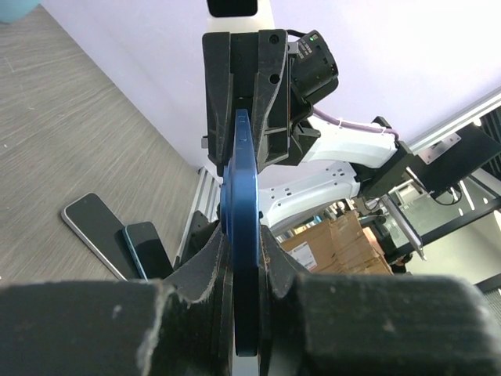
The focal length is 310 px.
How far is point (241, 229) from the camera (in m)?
0.086
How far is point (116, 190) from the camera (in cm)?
50.6
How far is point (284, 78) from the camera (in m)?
0.255
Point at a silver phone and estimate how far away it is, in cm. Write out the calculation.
Pixel: (88, 215)
Edges: (74, 201), (137, 269)
Size in the image = √((137 - 74)² + (269 - 201)²) = 93 px
Real size ≈ 12.6 cm
Depth = focal length × real size / size in the image = 310 × 12.6 / 93 = 42.0 cm
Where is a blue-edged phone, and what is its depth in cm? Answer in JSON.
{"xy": [142, 236], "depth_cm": 46.9}
